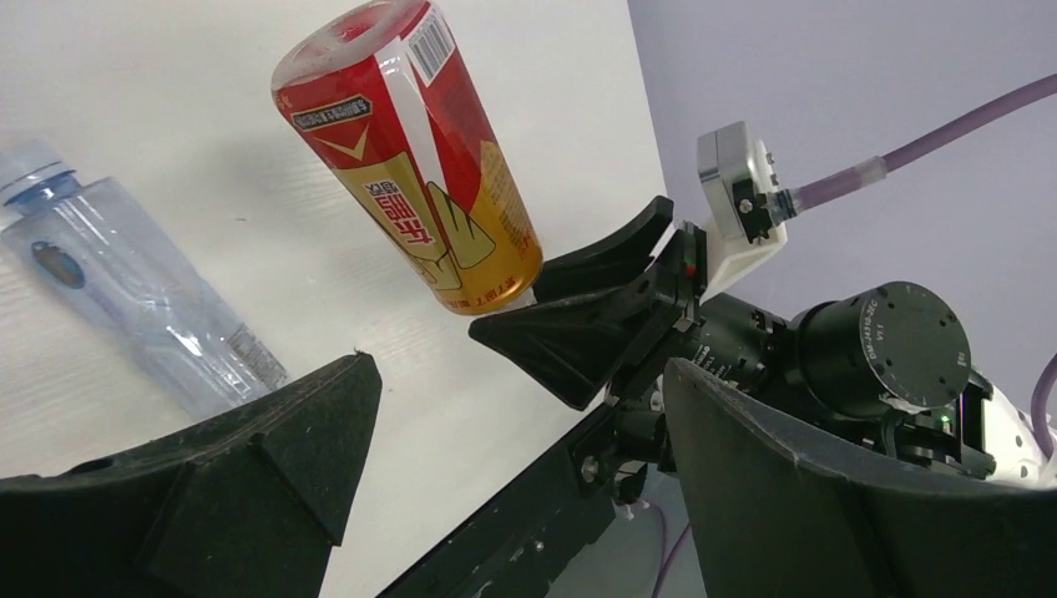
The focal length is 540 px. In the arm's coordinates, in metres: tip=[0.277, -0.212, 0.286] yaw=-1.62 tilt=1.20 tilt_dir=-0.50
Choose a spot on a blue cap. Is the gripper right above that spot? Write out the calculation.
Blue cap: at (34, 176)
Where the gripper would land: (201, 361)
Error right in the picture ≈ -0.087 m
Error up in the picture ≈ 0.088 m
Picture right, in the arm's axes = (cos(yaw), sin(yaw)) = (cos(-1.62), sin(-1.62)) = (-0.049, -0.999)
Picture up, in the arm's axes = (-sin(yaw), cos(yaw)) = (0.999, -0.049)
Move = error right × picture right + error up × picture up = -0.087 × (-0.049, -0.999) + 0.088 × (0.999, -0.049) = (0.092, 0.083) m
Goal = tip + move = (0.277, -0.212) + (0.092, 0.083) = (0.369, -0.129) m
Length of the move = √(0.092² + 0.083²) = 0.124 m
Lined up (within 0.02 m)? 0.124 ≥ 0.02, so no
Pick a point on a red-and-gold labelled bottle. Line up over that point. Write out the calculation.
Red-and-gold labelled bottle: at (413, 163)
Where the gripper would land: (201, 361)
Error right in the picture ≈ 0.012 m
Error up in the picture ≈ 0.079 m
Picture right, in the arm's axes = (cos(yaw), sin(yaw)) = (cos(-1.62), sin(-1.62)) = (-0.049, -0.999)
Picture up, in the arm's axes = (-sin(yaw), cos(yaw)) = (0.999, -0.049)
Move = error right × picture right + error up × picture up = 0.012 × (-0.049, -0.999) + 0.079 × (0.999, -0.049) = (0.078, -0.016) m
Goal = tip + move = (0.277, -0.212) + (0.078, -0.016) = (0.355, -0.228) m
Length of the move = √(0.078² + (-0.016)²) = 0.080 m
Lined up before the move (within 0.02 m)? 0.080 ≥ 0.02, so no
